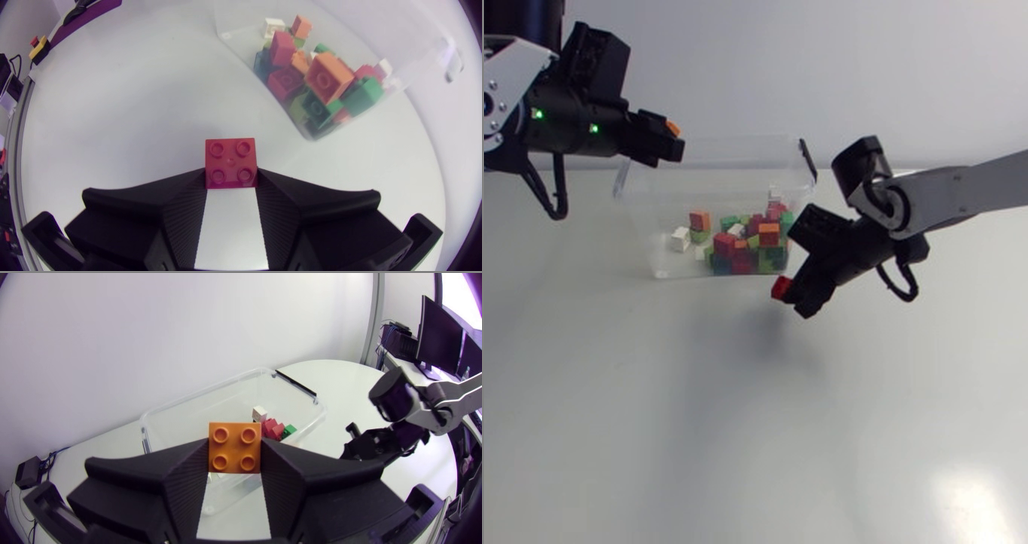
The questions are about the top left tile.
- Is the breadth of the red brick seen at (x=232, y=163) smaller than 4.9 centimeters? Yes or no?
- yes
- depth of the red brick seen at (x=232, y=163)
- about 10 centimeters
